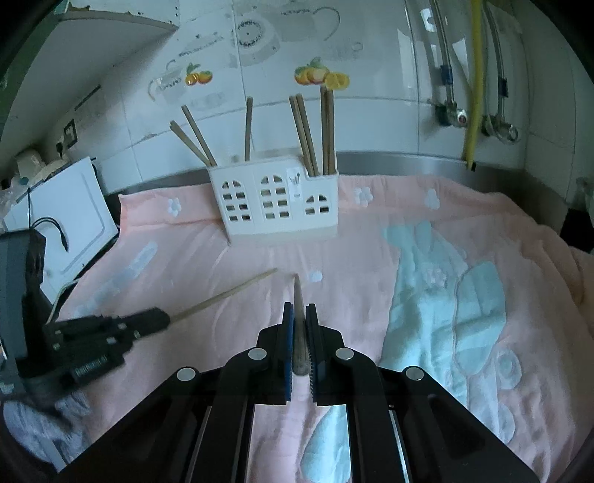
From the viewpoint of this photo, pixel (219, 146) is 0.428 m away.
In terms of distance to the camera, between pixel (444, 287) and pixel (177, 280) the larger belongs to pixel (177, 280).
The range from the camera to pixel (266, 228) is 0.363 m.
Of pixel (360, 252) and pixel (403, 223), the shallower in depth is pixel (360, 252).
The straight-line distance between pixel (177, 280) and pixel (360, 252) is 0.290 m.
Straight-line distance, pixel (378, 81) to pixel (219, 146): 0.345 m.
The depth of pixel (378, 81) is 0.311 m.
